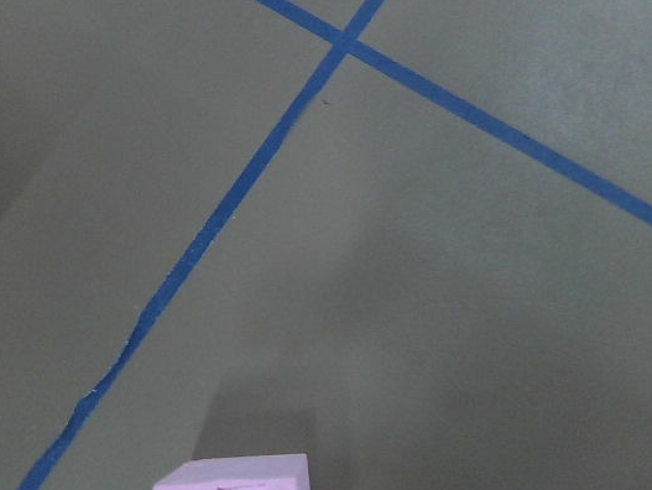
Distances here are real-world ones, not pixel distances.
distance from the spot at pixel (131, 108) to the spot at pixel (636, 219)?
Around 11.5 inches, point to point.
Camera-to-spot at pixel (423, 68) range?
13.2 inches or so.
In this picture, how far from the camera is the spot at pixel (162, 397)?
Roughly 12.1 inches from the viewpoint.
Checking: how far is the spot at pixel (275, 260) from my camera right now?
Roughly 12.5 inches from the viewpoint.
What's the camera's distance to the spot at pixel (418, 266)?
Around 12.3 inches.
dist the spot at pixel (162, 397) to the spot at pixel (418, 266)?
My estimate is 6.2 inches.
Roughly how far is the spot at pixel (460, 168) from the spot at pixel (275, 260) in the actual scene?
About 4.5 inches, straight-line.
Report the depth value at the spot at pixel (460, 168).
12.7 inches, roughly.
